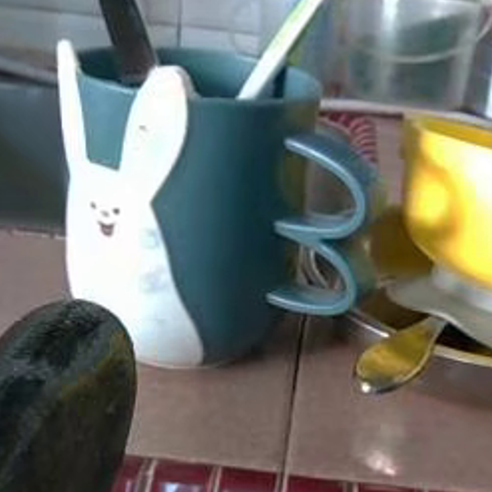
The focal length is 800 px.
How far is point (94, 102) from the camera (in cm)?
22.8
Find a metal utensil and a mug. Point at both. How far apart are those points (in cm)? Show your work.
Metal utensil: at (132, 48), depth: about 21.3 cm
Mug: at (190, 228), depth: about 23.6 cm
Gap across the image: about 4.8 cm
Depth gap = 23.6 - 21.3 = 2.3 cm
Total distance = sqrt(gap across the image^2 + depth gap^2) = sqrt(4.8^2 + 2.3^2) = 5.3 cm
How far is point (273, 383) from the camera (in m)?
0.276
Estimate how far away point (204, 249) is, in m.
0.240
